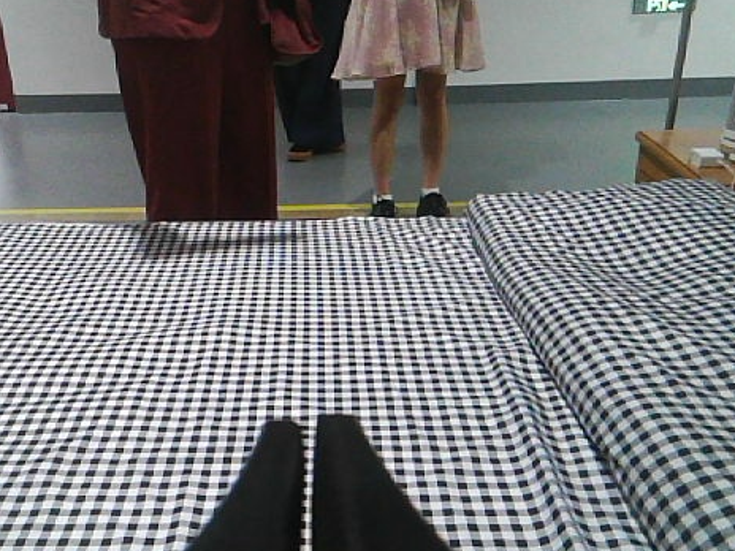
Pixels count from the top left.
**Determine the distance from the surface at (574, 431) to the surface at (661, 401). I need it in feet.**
0.3

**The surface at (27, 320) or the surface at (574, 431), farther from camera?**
surface at (27, 320)

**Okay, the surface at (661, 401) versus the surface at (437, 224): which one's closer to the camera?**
surface at (661, 401)

